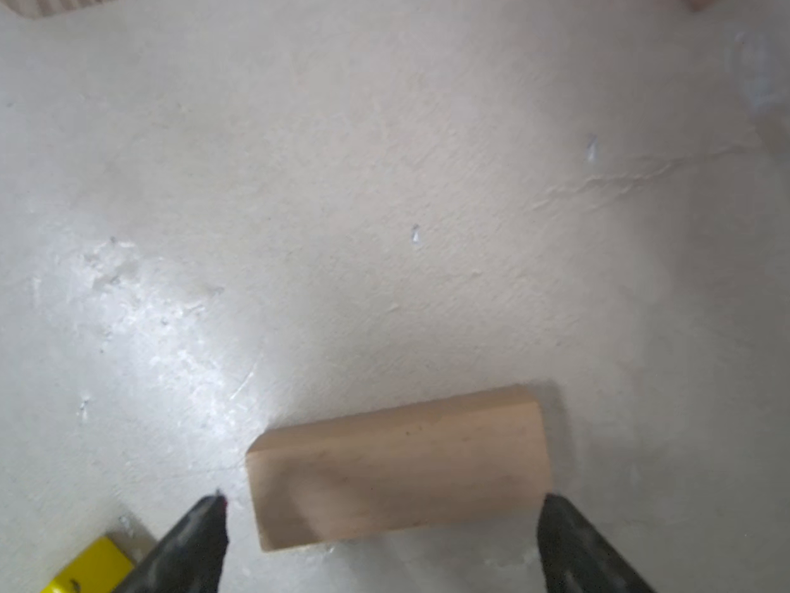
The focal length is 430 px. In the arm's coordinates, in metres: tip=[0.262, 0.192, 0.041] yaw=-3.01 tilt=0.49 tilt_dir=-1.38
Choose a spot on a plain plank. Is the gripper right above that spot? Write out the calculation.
Plain plank: pixel (397, 469)
Spot straight below the gripper: (380, 494)
Gap right in the picture: about 0.005 m
Gap up in the picture: about 0.005 m
Picture right, in the arm's axes = (cos(yaw), sin(yaw)) = (cos(-3.01), sin(-3.01)) = (-0.991, -0.131)
Picture up, in the arm's axes = (-sin(yaw), cos(yaw)) = (0.131, -0.991)
Move = gap right * picture right + gap up * picture up = 0.005 * (-0.991, -0.131) + 0.005 * (0.131, -0.991) = (-0.004, -0.006) m
New position = tip + move = (0.262, 0.192) + (-0.004, -0.006) = (0.258, 0.186) m
Distance to move = sqrt((-0.004)^2 + (-0.006)^2) = 0.007 m
Lined up (within 0.02 m)? 0.007 < 0.02, so yes
